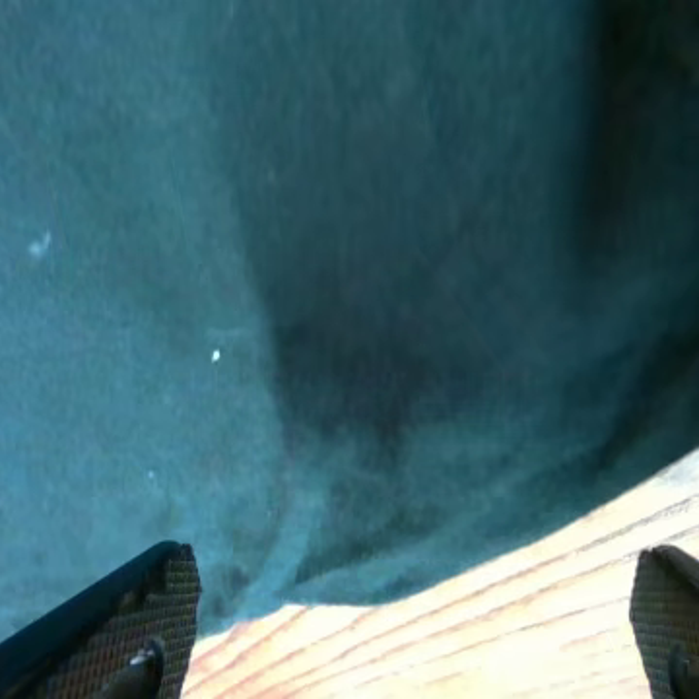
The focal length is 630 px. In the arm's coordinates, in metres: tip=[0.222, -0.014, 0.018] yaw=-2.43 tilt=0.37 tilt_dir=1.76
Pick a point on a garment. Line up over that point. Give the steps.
Garment: pixel (299, 280)
Where the gripper would land: (442, 437)
Gap right in the image ≈ -0.023 m
Gap up in the image ≈ 0.032 m
Image right, in the arm's axes = (cos(yaw), sin(yaw)) = (cos(-2.43), sin(-2.43)) = (-0.757, -0.653)
Image up, in the arm's axes = (-sin(yaw), cos(yaw)) = (0.653, -0.757)
Move = gap right × image right + gap up × image up = -0.023 × (-0.757, -0.653) + 0.032 × (0.653, -0.757) = (0.038, -0.009) m
Target = tip + move = (0.222, -0.014) + (0.038, -0.009) = (0.260, -0.023) m
Distance to move = √(0.038² + (-0.009)²) = 0.039 m
Lined up before moving (within 0.02 m)? 0.039 ≥ 0.02, so no
